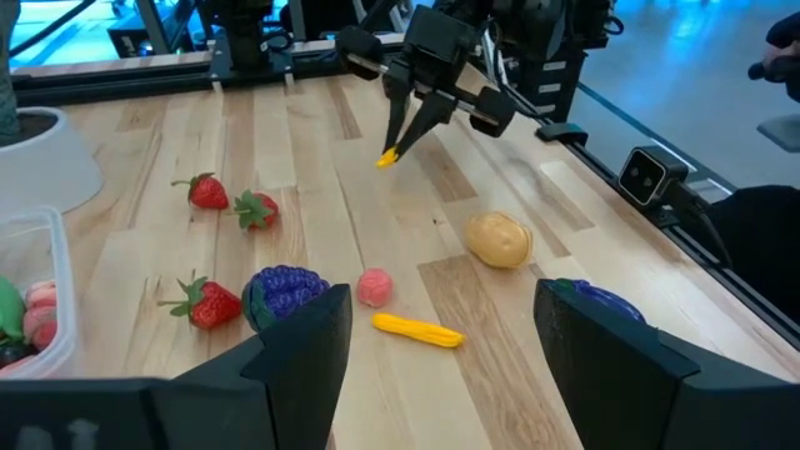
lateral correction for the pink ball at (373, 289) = left
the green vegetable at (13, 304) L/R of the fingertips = left
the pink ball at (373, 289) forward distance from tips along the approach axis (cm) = 17
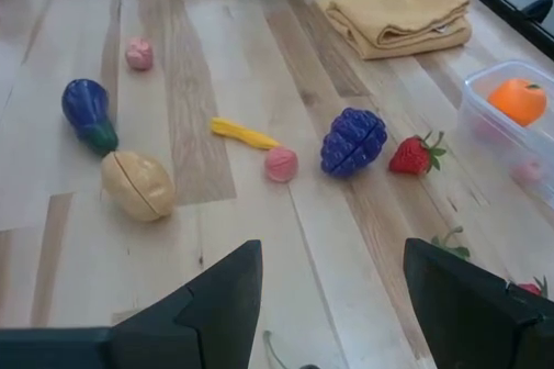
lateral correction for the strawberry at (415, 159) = right
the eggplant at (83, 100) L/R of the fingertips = left
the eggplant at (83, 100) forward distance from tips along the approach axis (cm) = 20
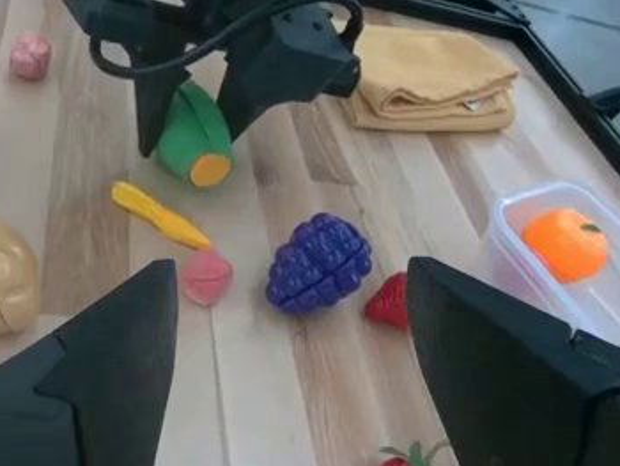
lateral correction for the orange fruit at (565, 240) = right
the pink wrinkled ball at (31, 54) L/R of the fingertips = left
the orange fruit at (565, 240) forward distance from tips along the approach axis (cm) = 26
